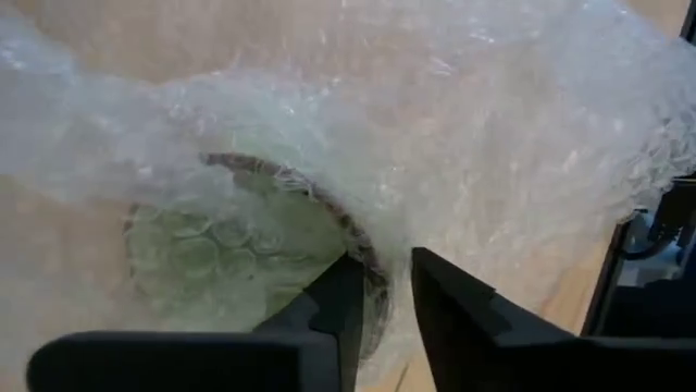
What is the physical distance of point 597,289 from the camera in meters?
0.269

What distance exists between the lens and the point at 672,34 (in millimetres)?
261

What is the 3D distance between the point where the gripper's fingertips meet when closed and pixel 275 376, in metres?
0.075

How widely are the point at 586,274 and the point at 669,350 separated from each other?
0.932 feet

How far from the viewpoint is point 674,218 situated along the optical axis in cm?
25.2

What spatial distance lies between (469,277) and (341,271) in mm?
29

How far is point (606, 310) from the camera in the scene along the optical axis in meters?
0.271

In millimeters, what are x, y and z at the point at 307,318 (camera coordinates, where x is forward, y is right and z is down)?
(63, -8, 21)

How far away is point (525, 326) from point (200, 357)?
0.166 feet

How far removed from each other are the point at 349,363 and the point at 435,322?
22 mm

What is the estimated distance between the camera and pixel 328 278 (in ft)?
0.265

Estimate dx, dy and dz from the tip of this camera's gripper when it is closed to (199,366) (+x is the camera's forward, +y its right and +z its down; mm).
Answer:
(-72, -26, -1)

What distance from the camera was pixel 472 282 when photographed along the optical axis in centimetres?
7.7

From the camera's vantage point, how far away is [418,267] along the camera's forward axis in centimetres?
9.3

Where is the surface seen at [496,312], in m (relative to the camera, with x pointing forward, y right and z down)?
(0.064, 0.026, 0.021)

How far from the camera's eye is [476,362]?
0.189 ft

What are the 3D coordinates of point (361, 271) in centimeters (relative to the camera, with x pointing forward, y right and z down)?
(8.6, 0.3, 1.7)

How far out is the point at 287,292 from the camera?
14.8 cm
